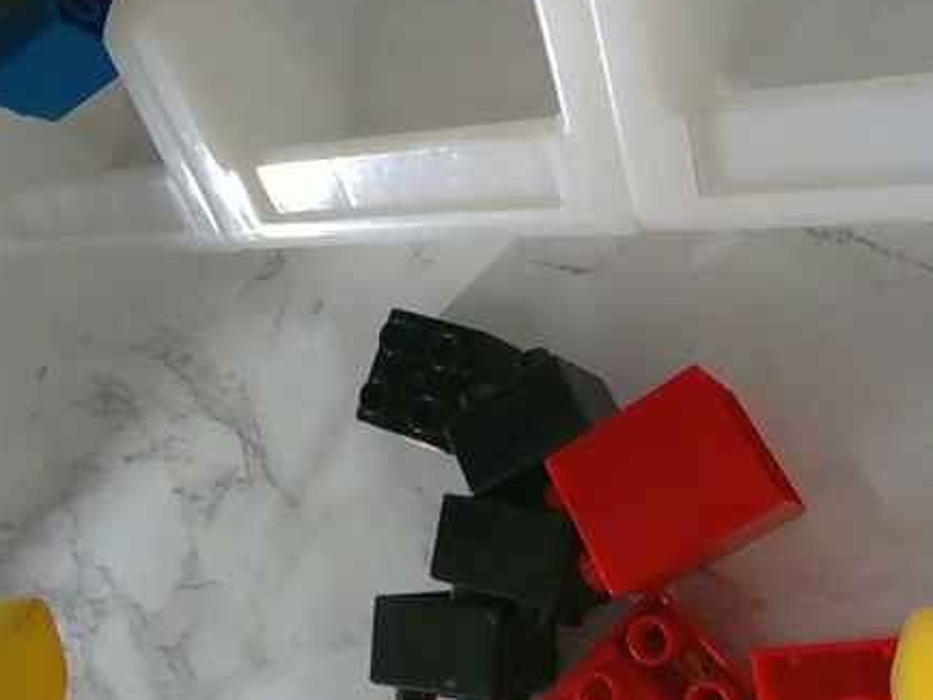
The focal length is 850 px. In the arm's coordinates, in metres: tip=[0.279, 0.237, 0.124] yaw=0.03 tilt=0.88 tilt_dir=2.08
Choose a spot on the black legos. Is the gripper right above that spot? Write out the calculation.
Black legos: pixel (507, 552)
Going straight down, the gripper lands at: (705, 630)
Gap right in the image ≈ -0.037 m
Gap up in the image ≈ 0.015 m
Image right, in the arm's axes = (cos(yaw), sin(yaw)) = (cos(0.03), sin(0.03)) = (1.000, 0.030)
Image up, in the arm's axes = (-sin(yaw), cos(yaw)) = (-0.030, 1.000)
Move = gap right × image right + gap up × image up = -0.037 × (1.000, 0.030) + 0.015 × (-0.030, 1.000) = (-0.037, 0.014) m
Goal = tip + move = (0.279, 0.237) + (-0.037, 0.014) = (0.242, 0.251) m
Length of the move = √((-0.037)² + 0.014²) = 0.040 m
Lined up (within 0.02 m)? 0.040 ≥ 0.02, so no
